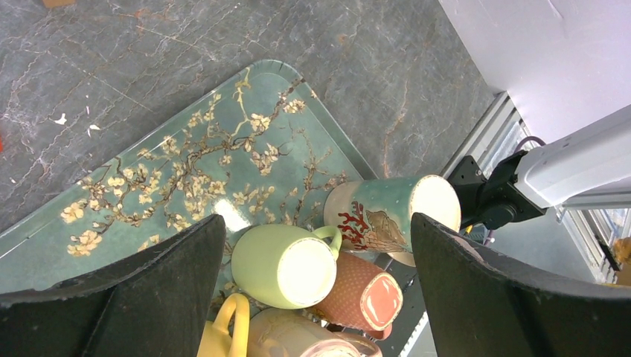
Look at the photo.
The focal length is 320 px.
[request] Would nudging the camera leftward bring the yellow mug seen at (217, 338) closer to the middle of the view?
[reply] yes
[request] If you had to point to where the yellow mug seen at (217, 338) is, would you point left or right of centre?
[reply] left
